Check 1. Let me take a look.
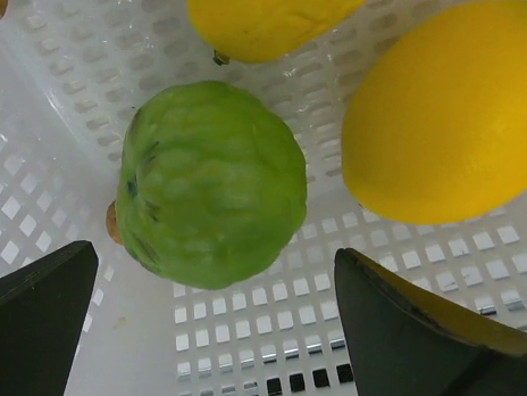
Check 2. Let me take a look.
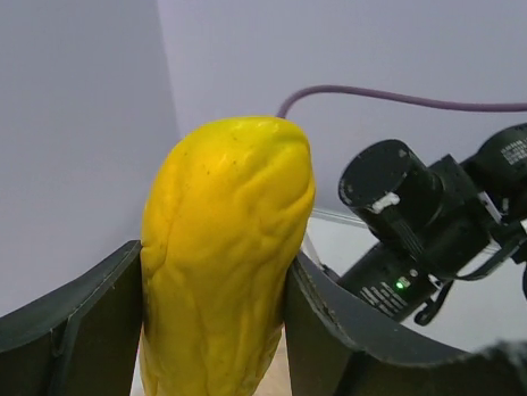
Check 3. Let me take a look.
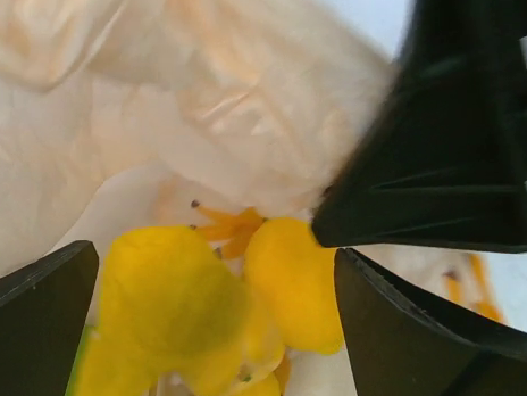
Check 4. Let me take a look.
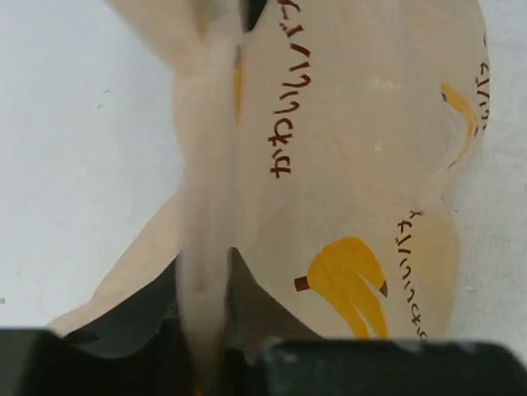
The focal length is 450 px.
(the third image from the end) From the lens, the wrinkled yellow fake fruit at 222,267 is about eleven centimetres away.
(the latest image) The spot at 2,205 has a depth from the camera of forty-four centimetres.
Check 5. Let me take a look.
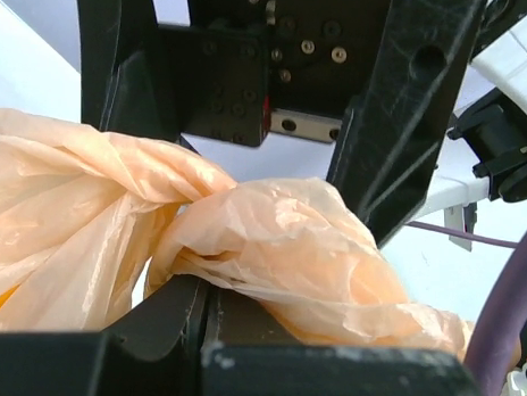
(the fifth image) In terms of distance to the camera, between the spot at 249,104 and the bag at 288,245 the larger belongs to the spot at 249,104.
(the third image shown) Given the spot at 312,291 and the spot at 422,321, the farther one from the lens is the spot at 312,291.
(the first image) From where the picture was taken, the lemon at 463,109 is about fourteen centimetres away.
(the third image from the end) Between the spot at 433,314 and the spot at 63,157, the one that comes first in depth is the spot at 433,314.
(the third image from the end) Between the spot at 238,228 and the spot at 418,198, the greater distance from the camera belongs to the spot at 238,228.
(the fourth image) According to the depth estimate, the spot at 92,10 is forty-seven centimetres from the camera.
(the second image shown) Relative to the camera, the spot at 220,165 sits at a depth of eleven centimetres.
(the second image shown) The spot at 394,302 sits thirty-four centimetres from the camera.
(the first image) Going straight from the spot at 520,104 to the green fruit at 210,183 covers nine centimetres.
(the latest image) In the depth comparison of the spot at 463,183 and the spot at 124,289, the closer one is the spot at 124,289.
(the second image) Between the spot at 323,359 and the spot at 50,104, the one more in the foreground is the spot at 323,359.
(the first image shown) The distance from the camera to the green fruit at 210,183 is fourteen centimetres.
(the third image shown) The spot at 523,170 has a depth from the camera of thirteen centimetres.
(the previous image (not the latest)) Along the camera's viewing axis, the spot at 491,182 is thirty-three centimetres out.
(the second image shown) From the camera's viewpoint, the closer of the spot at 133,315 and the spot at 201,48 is the spot at 133,315.
